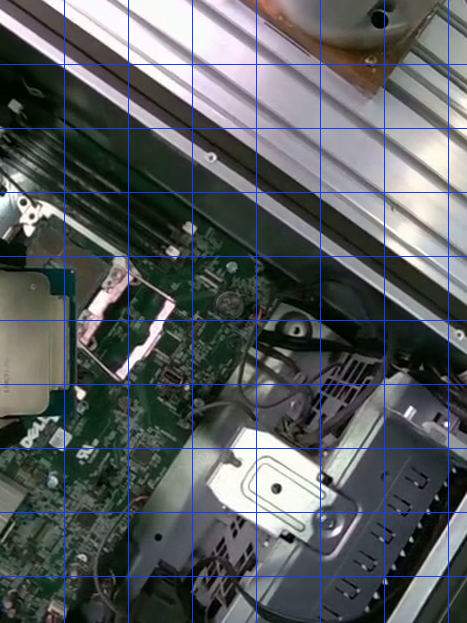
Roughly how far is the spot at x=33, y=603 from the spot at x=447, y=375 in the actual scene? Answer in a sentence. From the spot at x=33, y=603 to the spot at x=447, y=375 it is 31.8 cm.
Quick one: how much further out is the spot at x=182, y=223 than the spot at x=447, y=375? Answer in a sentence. The extra depth of the spot at x=182, y=223 over the spot at x=447, y=375 is 6.9 cm.
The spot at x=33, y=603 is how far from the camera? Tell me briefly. The depth of the spot at x=33, y=603 is 35.4 cm.
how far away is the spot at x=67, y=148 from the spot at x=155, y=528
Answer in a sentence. The direct distance between the spot at x=155, y=528 and the spot at x=67, y=148 works out to 28.4 cm.
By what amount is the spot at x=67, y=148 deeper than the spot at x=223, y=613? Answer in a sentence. How much farther the spot at x=67, y=148 is than the spot at x=223, y=613 from the camera: 5.9 cm.
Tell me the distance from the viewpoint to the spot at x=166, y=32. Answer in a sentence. The camera is separated from the spot at x=166, y=32 by 38.9 cm.
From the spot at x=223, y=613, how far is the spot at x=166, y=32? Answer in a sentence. As the crow flies, the spot at x=223, y=613 to the spot at x=166, y=32 is 40.6 cm.
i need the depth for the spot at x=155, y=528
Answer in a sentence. In this image, the depth of the spot at x=155, y=528 is roughly 37.9 cm.
